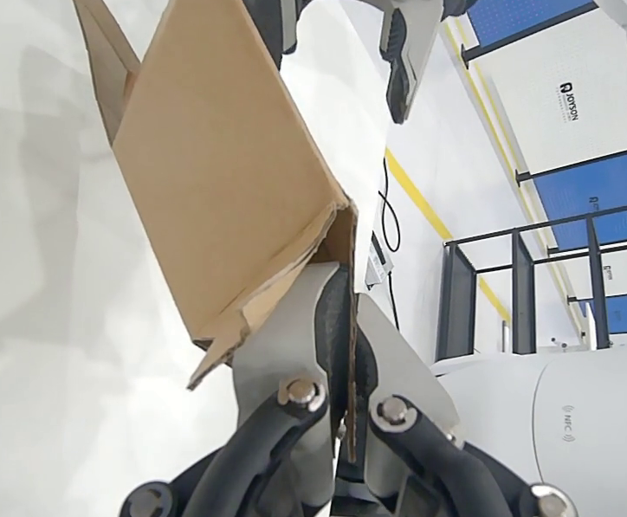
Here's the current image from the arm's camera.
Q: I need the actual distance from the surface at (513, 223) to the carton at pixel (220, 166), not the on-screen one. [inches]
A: approx. 147.4 inches
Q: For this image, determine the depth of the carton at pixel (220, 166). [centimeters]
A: approx. 13.5 centimeters
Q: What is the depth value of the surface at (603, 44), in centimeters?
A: approx. 282.9 centimeters
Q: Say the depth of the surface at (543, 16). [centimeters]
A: approx. 278.8 centimeters
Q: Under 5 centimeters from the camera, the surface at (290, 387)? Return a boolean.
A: false
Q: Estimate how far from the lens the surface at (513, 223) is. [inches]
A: approx. 135.6 inches
